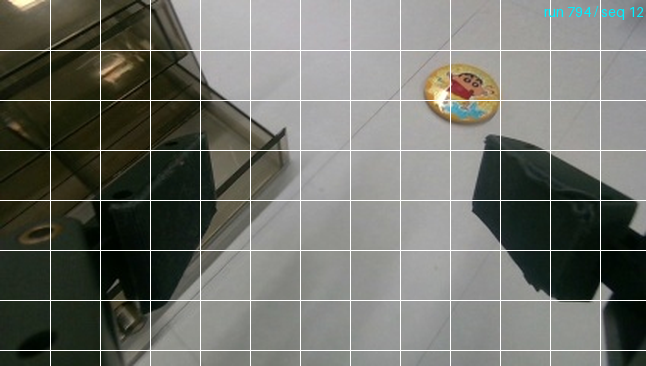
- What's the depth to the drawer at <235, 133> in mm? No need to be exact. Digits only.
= 187
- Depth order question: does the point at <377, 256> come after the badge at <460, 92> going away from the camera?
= No
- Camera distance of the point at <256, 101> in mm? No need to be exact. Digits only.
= 202
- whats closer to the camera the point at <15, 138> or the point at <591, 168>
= point at <15, 138>
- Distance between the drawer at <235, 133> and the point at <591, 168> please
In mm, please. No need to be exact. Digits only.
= 200
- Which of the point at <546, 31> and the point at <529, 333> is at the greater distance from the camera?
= point at <546, 31>
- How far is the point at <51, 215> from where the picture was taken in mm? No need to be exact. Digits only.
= 167
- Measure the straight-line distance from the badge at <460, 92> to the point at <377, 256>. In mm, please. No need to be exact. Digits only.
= 113
